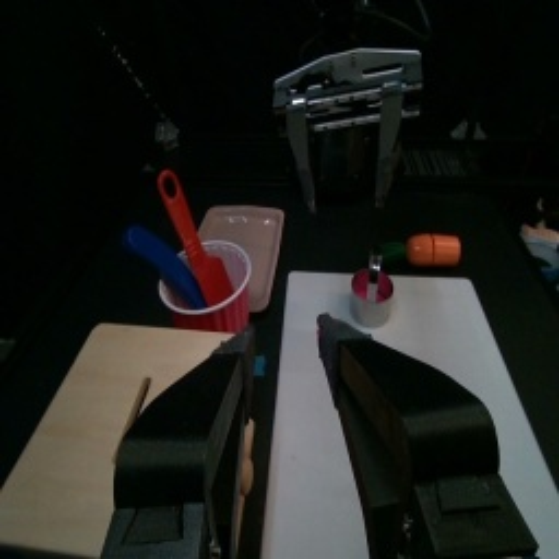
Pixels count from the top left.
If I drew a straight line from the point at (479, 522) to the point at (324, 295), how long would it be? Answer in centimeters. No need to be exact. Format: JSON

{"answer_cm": 43}

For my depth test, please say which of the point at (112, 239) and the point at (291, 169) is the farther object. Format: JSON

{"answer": "point at (291, 169)"}

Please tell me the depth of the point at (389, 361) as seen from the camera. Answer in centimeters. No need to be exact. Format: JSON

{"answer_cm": 10}

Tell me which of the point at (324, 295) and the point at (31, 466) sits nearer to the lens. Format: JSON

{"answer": "point at (31, 466)"}

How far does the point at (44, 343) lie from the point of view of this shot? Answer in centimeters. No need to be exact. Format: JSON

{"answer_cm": 48}

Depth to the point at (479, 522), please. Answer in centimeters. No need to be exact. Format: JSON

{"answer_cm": 7}

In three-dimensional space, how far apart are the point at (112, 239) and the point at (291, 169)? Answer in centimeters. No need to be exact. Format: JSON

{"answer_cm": 37}

